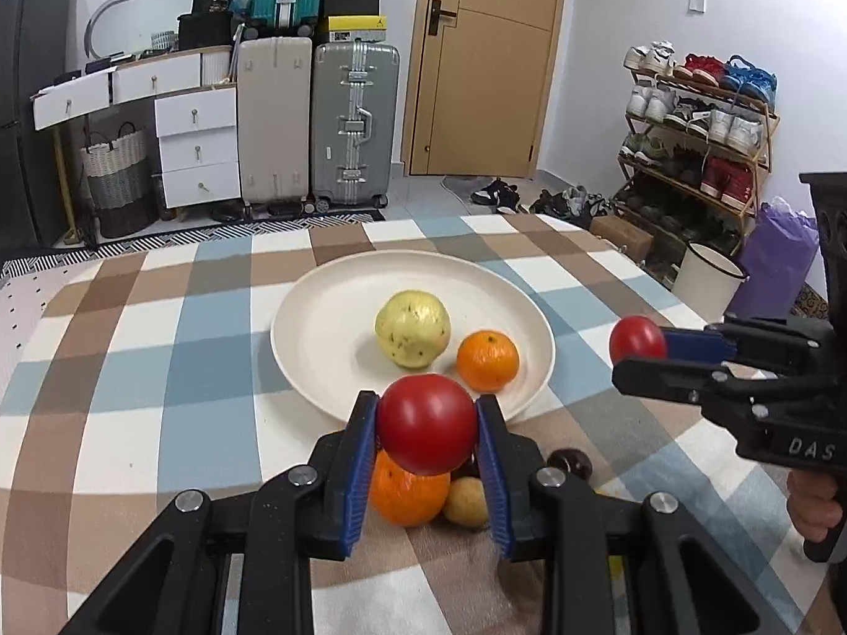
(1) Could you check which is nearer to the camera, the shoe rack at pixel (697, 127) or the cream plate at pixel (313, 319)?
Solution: The cream plate.
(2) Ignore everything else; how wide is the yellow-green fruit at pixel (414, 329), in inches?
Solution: 2.4 inches.
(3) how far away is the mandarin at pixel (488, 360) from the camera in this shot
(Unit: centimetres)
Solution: 29.1 centimetres.
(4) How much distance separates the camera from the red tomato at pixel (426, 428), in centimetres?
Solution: 10.1 centimetres.
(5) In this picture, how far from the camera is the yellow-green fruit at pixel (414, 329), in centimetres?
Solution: 29.4 centimetres.
